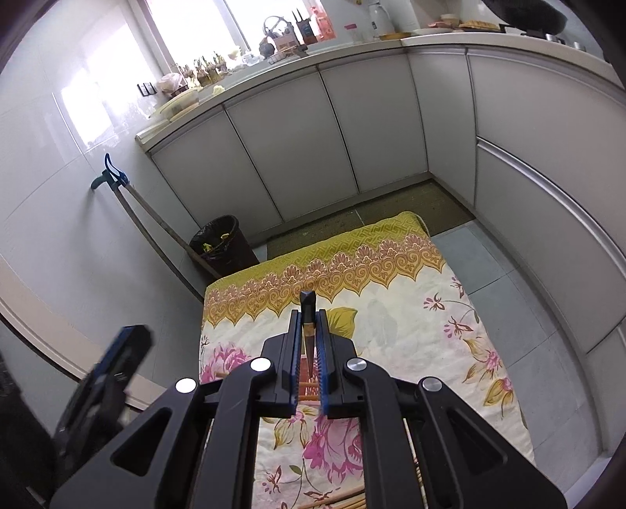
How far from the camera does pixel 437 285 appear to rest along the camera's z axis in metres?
0.437

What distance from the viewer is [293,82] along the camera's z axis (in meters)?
0.760

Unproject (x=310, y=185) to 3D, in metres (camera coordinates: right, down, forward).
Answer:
(0.008, -0.343, 1.087)

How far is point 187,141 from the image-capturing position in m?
0.840

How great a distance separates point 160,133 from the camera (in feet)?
2.532

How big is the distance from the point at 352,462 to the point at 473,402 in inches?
8.47

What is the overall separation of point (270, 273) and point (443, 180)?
37.01 inches

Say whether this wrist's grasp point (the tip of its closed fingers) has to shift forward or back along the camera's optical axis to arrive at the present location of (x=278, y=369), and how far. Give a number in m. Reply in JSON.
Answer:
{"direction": "back", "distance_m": 0.048}

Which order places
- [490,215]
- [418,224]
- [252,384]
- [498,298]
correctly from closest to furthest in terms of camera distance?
1. [252,384]
2. [418,224]
3. [498,298]
4. [490,215]

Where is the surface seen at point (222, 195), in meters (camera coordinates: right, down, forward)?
(-0.400, -0.294, 1.045)

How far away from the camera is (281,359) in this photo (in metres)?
0.085

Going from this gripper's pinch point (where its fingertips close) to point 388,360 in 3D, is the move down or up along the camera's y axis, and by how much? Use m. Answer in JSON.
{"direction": "down", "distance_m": 0.141}

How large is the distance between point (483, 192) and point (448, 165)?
242 mm

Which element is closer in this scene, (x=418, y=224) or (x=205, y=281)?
(x=418, y=224)

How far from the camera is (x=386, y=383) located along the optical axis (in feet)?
0.223

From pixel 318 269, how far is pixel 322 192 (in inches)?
25.64

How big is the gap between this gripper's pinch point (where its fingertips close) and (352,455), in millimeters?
323

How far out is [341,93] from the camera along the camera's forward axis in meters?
0.811

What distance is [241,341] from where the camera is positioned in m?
0.508

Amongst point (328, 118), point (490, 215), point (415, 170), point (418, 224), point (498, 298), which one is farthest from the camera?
point (415, 170)

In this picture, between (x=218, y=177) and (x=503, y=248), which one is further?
(x=218, y=177)

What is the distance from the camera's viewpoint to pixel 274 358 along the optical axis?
8.7 centimetres

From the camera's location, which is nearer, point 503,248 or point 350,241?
point 350,241

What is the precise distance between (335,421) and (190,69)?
176.2 cm

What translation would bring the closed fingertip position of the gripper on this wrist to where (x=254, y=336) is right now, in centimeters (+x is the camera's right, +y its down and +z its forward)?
(-12.0, 13.5, 37.8)

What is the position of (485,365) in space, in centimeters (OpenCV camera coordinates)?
(29.8, 17.9, 29.6)

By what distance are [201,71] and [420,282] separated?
5.232 feet
